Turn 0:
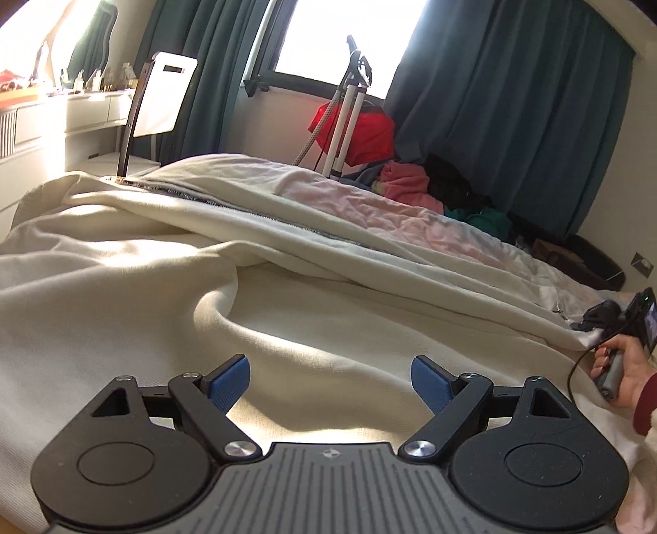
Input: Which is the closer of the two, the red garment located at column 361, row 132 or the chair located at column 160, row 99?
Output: chair
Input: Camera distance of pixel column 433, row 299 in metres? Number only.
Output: 0.320
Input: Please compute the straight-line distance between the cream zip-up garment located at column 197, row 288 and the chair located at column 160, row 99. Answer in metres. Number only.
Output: 1.173
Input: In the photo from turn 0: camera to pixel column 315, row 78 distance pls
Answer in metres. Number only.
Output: 1.462
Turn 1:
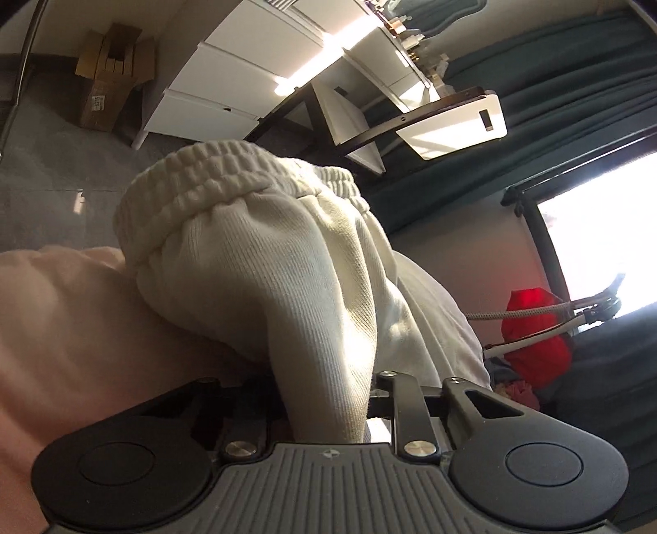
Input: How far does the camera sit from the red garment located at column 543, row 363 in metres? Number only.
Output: 0.954
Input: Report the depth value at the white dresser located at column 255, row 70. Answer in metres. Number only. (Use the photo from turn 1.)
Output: 0.652
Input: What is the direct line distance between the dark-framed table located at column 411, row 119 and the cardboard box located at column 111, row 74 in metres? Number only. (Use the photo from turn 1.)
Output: 0.885
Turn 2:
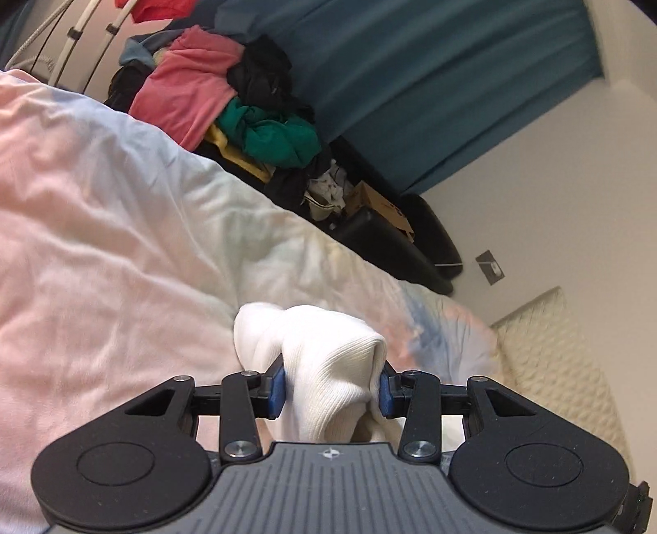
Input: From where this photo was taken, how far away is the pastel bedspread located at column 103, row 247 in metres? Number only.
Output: 0.190
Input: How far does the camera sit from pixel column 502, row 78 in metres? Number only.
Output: 1.105
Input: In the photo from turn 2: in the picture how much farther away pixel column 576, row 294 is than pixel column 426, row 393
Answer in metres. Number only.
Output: 0.912
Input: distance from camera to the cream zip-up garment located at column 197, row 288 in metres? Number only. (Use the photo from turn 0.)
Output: 0.222
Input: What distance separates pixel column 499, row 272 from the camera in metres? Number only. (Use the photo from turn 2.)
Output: 1.275
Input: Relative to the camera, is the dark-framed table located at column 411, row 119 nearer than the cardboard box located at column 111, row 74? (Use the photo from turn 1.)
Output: no
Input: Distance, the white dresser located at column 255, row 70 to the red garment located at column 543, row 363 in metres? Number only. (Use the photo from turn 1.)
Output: 1.376
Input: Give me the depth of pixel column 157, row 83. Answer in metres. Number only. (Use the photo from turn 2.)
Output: 0.610
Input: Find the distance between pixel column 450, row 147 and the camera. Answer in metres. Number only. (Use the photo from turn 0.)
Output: 1.486
